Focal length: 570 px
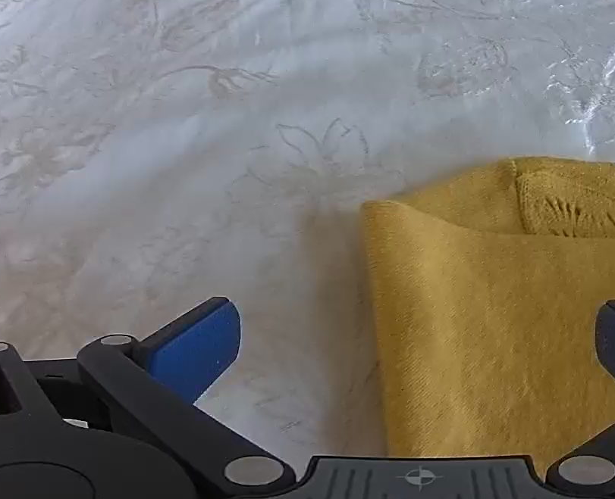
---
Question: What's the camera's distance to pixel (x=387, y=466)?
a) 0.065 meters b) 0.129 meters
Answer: a

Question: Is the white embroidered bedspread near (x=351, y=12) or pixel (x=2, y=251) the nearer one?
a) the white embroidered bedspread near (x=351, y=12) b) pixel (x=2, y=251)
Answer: b

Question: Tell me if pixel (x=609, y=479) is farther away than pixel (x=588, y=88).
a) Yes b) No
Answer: b

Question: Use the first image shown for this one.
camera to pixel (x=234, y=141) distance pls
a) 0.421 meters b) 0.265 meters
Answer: b

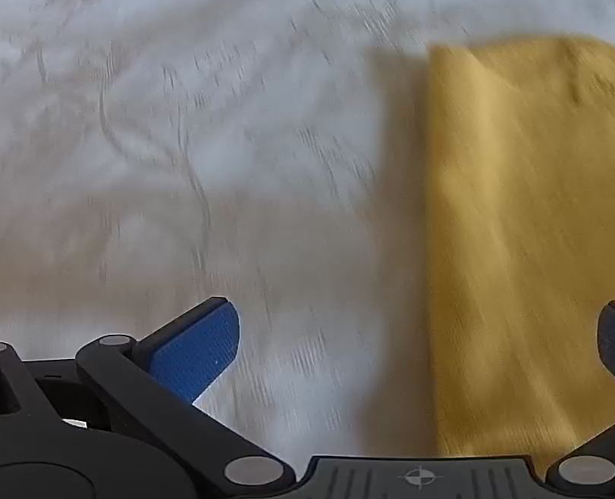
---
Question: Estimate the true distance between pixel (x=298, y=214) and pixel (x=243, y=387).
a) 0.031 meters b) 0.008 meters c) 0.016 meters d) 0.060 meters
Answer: d

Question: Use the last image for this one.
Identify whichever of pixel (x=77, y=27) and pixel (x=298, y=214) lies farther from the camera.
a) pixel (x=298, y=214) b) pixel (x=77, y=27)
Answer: b

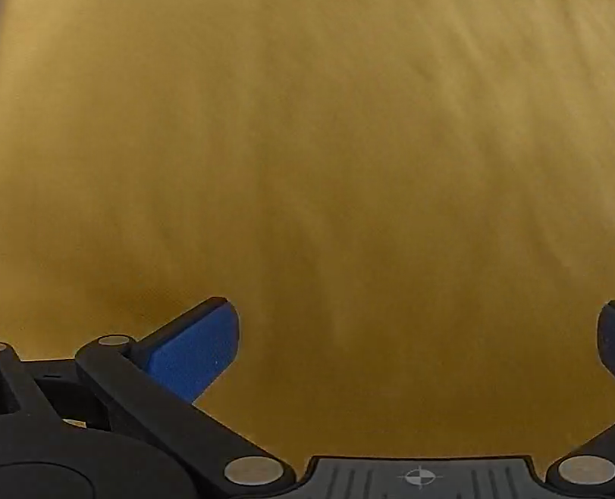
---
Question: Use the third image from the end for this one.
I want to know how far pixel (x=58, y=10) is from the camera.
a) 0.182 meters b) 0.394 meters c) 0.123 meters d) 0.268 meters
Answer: b

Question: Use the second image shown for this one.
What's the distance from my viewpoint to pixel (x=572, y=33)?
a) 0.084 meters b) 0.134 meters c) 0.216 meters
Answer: c

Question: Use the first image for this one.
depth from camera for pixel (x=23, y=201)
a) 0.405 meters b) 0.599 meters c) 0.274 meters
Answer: c

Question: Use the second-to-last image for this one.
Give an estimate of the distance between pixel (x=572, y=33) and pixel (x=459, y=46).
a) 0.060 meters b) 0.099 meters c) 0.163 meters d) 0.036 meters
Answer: a

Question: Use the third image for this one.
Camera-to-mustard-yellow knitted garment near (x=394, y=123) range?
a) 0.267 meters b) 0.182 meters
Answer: b

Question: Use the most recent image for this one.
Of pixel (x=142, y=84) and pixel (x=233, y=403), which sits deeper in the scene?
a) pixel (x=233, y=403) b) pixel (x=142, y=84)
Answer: b

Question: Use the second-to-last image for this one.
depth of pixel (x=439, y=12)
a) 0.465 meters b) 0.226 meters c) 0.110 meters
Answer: b

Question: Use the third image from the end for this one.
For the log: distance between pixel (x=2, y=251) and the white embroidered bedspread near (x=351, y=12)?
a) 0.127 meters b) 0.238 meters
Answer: b

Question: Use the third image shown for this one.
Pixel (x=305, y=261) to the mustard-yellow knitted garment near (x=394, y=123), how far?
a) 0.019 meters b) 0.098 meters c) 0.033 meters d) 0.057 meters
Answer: d

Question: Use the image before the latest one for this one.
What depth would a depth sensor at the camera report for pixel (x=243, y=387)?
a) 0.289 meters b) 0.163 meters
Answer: b

